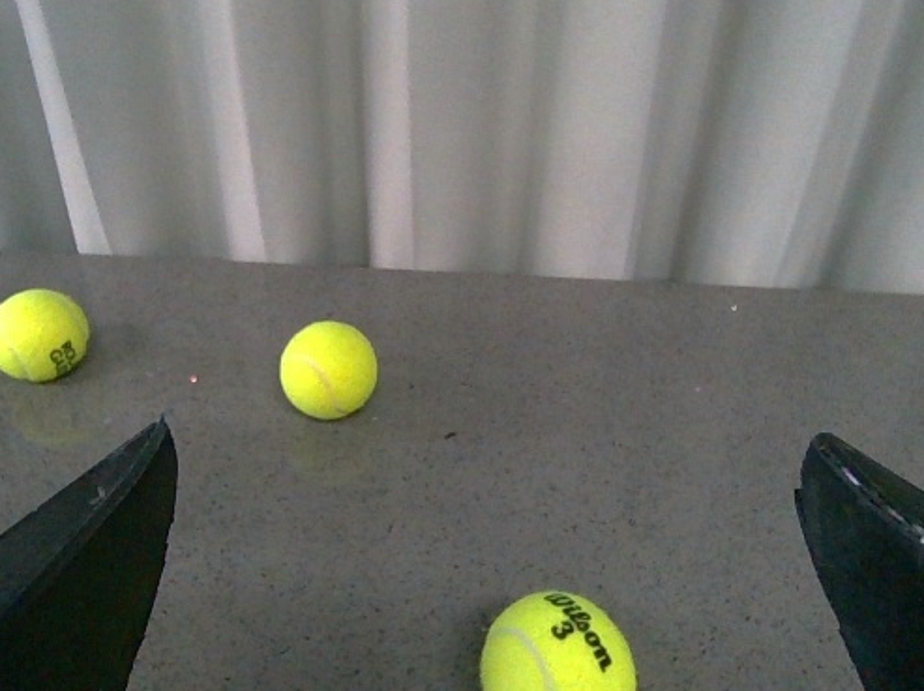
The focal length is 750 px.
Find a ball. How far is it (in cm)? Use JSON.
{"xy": [559, 661], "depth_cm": 30.0}
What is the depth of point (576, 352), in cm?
60.1
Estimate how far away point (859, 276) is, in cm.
72.7
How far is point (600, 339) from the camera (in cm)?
61.9
